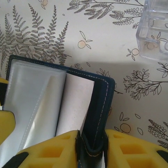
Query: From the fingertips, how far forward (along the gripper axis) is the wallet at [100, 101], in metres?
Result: Around 0.007 metres
